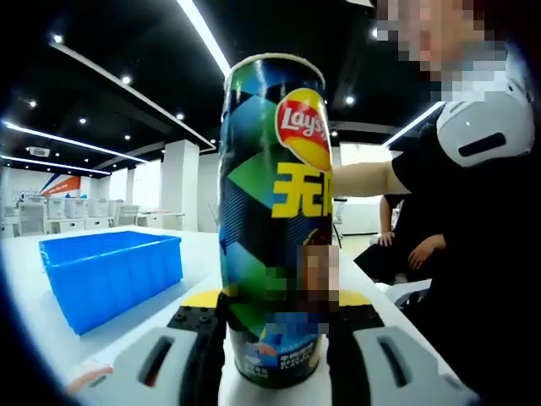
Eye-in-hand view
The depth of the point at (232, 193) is 8 centimeters.
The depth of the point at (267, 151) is 7 centimeters.
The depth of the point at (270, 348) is 7 centimeters.
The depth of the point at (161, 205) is 401 centimeters.
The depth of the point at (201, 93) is 262 centimeters.
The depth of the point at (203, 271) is 31 centimeters.
